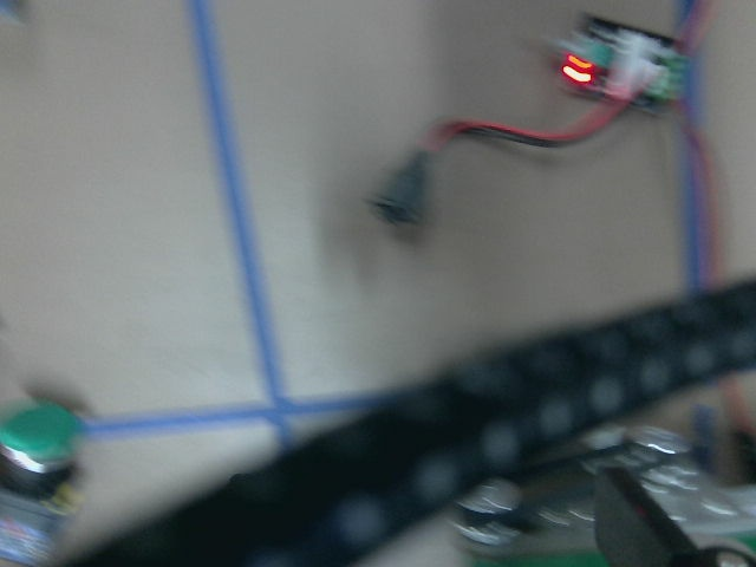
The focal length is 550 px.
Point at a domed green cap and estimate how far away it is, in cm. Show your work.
Location: (43, 430)
Opposite edges: (29, 456), (48, 403)
Size in pixels = √((48 - 29)² + (456 - 403)²) = 56 px
Physical size ≈ 2.9 cm
Depth = focal length × physical size / size in pixels = 550 × 2.9 / 56 = 28.5 cm
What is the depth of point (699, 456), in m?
0.324
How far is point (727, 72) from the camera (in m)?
0.281
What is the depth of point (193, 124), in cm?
27.5
